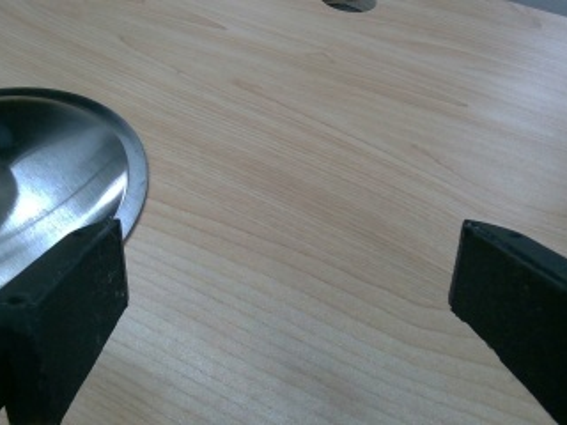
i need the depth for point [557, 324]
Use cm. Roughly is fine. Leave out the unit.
7
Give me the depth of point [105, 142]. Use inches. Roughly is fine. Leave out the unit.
8
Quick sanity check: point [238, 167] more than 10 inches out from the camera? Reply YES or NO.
NO
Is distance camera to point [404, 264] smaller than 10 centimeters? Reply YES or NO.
NO
